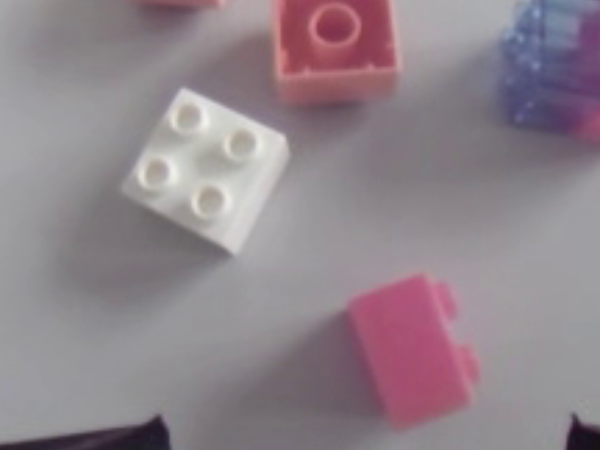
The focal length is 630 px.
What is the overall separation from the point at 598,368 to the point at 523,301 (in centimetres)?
2.9

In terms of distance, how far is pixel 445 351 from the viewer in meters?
0.13

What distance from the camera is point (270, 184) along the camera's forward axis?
0.557ft

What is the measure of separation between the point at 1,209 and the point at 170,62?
0.07 metres

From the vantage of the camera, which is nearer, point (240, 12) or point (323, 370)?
point (323, 370)

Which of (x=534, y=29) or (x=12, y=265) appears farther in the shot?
(x=12, y=265)

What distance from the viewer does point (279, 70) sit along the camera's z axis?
156 millimetres

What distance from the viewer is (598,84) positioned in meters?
0.14

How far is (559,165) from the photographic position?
0.17m

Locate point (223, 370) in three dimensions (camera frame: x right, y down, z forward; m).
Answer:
(-0.021, 0.039, 0.165)

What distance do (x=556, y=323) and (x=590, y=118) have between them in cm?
5.7

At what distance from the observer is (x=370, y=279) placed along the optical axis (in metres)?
0.17

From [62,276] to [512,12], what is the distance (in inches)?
6.13

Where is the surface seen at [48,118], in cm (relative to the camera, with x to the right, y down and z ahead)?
(-7.8, -3.4, 18.2)

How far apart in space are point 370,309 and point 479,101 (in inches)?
3.00

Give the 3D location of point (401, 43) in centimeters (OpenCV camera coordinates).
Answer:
(2.9, -5.4, 17.9)

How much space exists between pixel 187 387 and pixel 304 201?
2.36 inches

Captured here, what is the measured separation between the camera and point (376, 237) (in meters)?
0.17

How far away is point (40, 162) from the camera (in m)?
0.18

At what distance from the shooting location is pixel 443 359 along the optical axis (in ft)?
0.43
